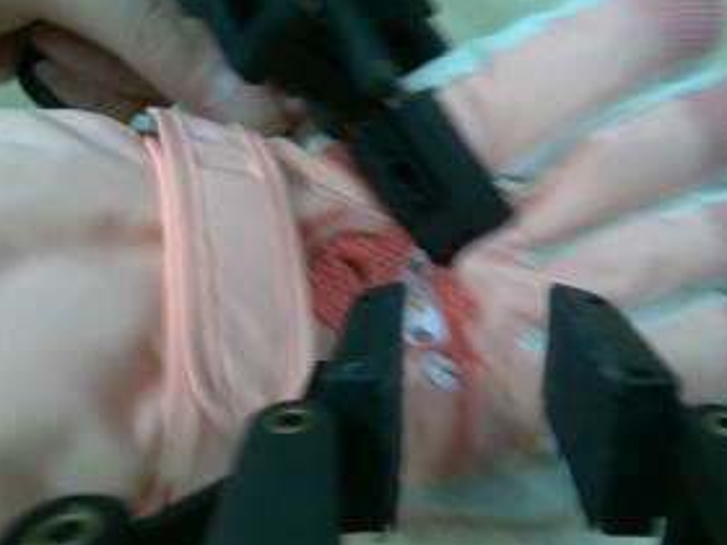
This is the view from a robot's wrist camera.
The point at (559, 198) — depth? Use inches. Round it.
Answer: Around 5 in.
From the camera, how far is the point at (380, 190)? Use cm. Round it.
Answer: Approximately 13 cm.
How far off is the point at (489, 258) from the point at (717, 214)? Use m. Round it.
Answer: Estimated: 0.05 m.
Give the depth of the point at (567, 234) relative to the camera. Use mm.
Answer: The point at (567, 234) sits about 125 mm away.
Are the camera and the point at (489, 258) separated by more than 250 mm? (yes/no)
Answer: No
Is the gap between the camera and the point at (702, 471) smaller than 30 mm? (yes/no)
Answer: No
